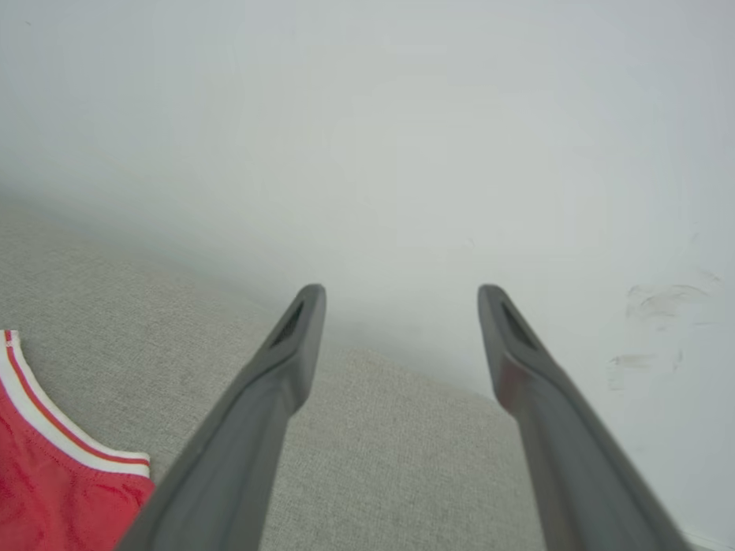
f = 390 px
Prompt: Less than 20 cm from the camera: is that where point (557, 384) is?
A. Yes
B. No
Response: A

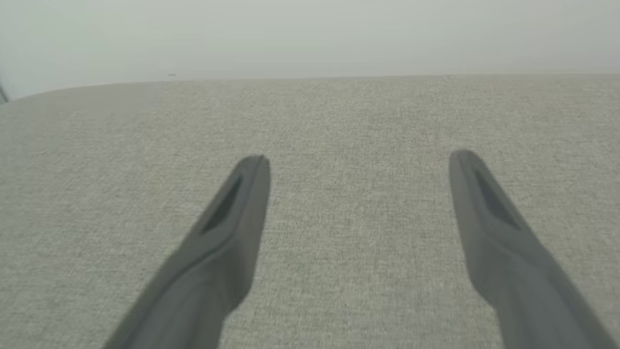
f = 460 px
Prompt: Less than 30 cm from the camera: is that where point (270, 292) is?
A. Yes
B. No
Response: A

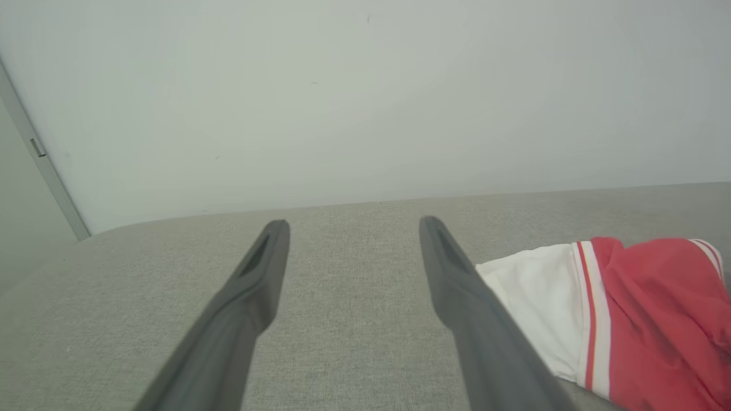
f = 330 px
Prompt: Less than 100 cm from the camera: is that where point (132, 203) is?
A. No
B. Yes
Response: B

